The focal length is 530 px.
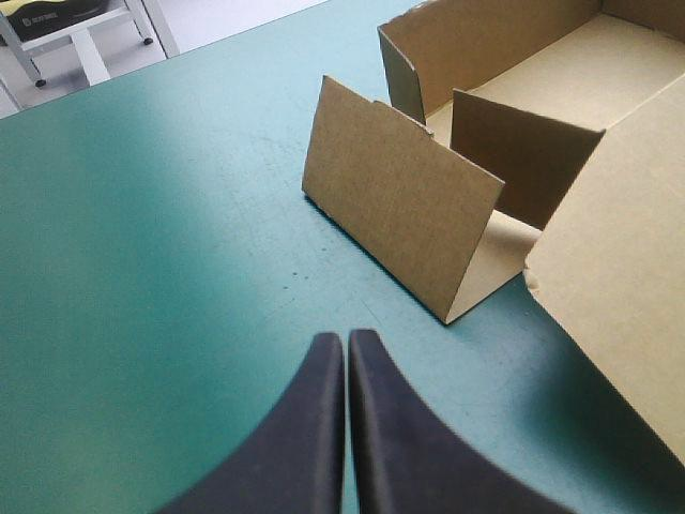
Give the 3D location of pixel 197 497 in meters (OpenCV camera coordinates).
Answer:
(-0.016, 0.031, 0.062)

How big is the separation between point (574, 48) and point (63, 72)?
2759 mm

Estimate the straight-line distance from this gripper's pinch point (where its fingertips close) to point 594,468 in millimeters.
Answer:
212

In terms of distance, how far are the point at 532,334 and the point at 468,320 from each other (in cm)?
3.8

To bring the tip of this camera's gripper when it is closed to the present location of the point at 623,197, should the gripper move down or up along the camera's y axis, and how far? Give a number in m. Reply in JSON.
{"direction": "up", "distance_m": 0.045}

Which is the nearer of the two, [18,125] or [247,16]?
[18,125]

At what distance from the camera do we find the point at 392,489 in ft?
0.203

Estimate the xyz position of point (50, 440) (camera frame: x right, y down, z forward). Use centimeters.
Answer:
(-17.9, 13.0, 33.2)

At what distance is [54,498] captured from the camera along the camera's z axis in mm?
306

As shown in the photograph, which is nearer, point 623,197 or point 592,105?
point 623,197

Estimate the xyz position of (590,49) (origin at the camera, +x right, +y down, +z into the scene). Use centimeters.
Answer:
(24.8, -17.9, 52.8)

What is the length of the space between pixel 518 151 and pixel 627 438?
0.563 feet

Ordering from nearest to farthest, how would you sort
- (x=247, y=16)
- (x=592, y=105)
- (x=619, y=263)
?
(x=619, y=263), (x=592, y=105), (x=247, y=16)

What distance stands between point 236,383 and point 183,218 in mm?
178

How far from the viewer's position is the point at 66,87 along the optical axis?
256.1 cm

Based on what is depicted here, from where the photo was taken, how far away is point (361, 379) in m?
0.094

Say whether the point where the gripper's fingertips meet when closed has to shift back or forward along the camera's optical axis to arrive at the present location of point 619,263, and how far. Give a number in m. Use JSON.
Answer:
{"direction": "forward", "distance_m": 0.103}

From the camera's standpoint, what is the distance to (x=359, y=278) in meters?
0.378

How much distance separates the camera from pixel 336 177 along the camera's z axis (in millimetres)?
413

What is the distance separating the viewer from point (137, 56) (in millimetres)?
2658

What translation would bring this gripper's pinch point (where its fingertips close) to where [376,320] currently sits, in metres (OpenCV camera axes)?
(0.023, 0.028, 0.230)

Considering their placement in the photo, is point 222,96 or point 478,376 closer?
point 478,376

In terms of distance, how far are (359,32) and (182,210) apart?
0.331 metres

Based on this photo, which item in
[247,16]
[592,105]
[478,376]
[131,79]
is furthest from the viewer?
[247,16]

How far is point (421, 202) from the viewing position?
344 mm

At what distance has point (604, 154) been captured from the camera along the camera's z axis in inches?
9.09

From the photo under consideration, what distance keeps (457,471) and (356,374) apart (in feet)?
0.106
